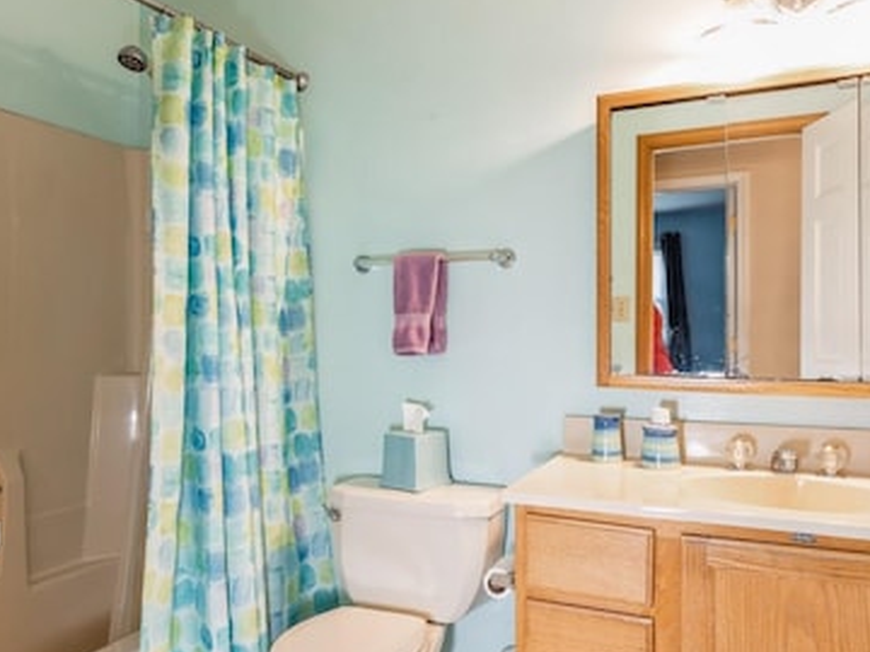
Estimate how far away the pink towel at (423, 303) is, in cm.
207.9
